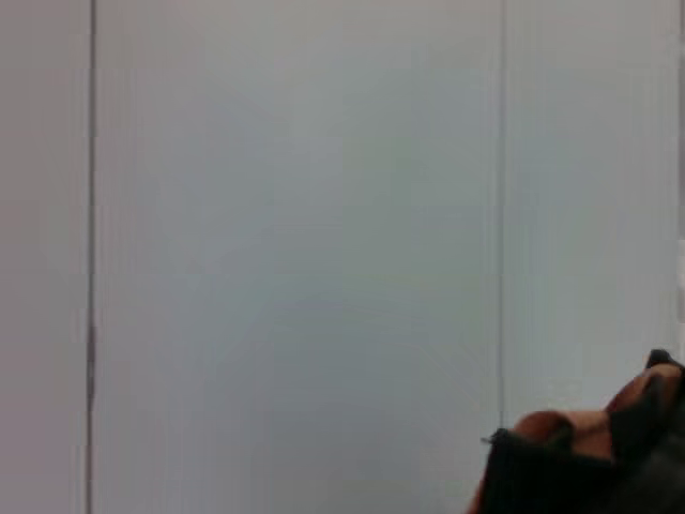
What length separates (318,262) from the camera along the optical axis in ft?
1.612

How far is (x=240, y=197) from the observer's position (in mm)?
452

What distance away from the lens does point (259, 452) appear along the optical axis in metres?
0.469

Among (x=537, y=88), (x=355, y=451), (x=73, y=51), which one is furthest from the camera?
(x=537, y=88)

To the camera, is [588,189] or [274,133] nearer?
[274,133]

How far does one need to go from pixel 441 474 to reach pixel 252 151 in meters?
0.327

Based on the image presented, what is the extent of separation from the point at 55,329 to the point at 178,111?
0.511 ft

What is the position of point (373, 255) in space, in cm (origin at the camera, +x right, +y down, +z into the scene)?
(3.0, -0.4, 52.2)

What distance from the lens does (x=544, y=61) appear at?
64.7 cm

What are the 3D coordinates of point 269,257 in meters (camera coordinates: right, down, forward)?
(-0.047, -0.002, 0.466)

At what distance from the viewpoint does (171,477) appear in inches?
16.99

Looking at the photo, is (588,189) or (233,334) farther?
(588,189)

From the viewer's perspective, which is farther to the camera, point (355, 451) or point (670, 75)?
point (670, 75)

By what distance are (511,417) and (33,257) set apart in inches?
17.74

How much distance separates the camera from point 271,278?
46.7 cm

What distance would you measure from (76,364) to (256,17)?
260 mm

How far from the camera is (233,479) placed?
45.8 centimetres

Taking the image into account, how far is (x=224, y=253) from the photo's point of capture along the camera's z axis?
0.446 metres

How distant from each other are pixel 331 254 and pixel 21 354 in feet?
0.726

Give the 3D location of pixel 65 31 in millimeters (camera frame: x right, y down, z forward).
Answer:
(-157, -133, 384)

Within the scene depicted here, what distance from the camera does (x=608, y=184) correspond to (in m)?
0.718

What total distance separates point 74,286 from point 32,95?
0.112 meters

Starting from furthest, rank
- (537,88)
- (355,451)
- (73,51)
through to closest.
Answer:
(537,88) → (355,451) → (73,51)
